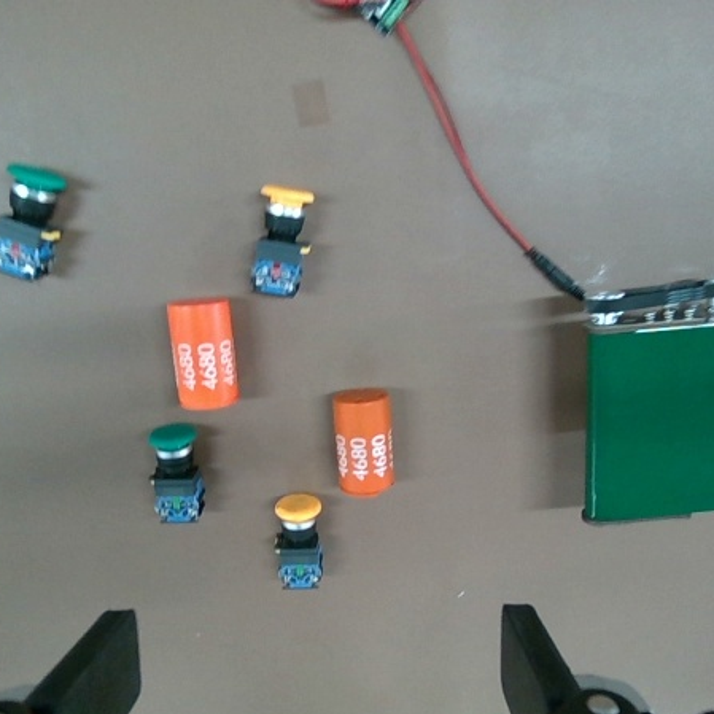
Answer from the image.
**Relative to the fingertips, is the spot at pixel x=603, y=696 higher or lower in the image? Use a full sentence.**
The spot at pixel x=603, y=696 is lower in the image.

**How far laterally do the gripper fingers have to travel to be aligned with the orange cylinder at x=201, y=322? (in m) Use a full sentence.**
Seen from the wrist camera, the orange cylinder at x=201, y=322 is offset from the fingertips by 0.110 m to the left.

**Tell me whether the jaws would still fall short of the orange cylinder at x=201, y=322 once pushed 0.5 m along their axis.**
Nope

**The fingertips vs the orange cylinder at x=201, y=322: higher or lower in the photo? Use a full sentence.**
The fingertips are lower in the photo.

